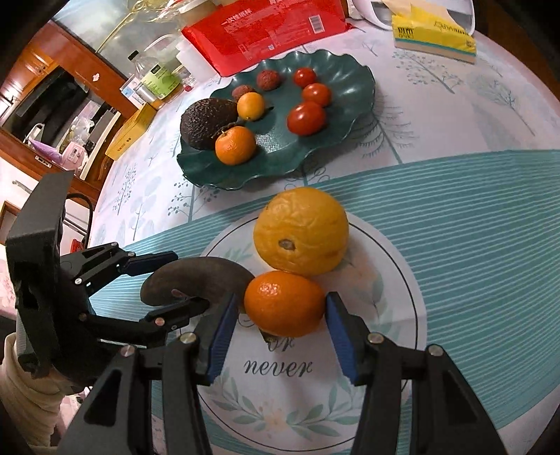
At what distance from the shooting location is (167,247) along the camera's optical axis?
21.7 centimetres

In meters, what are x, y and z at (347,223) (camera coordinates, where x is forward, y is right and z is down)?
(0.114, 0.037, -0.010)

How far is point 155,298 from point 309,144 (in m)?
0.196

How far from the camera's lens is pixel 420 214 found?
12.5 cm

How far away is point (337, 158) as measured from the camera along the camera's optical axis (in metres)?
0.165

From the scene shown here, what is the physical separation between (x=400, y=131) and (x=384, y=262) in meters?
0.119

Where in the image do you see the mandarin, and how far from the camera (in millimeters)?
(284, 303), 106 millimeters

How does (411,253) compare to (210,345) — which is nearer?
(210,345)

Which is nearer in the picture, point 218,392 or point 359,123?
point 218,392

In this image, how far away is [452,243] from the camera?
0.110m

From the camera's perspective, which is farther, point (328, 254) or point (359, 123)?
point (359, 123)

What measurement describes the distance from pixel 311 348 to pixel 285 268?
5.9 centimetres

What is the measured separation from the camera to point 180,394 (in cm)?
4.8

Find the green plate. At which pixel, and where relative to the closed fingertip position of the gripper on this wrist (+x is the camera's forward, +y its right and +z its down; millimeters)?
[354,116], offset (15, 58, -137)

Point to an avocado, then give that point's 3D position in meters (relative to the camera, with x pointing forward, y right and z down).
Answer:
[207, 123], at (0.190, -0.077, -0.123)

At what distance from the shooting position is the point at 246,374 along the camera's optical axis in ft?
0.451

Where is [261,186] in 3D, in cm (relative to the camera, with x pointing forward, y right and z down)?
(18.8, -1.8, -4.9)

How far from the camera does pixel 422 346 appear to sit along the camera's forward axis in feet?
0.325

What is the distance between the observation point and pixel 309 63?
21.0 centimetres

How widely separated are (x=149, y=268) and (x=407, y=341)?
0.218 metres
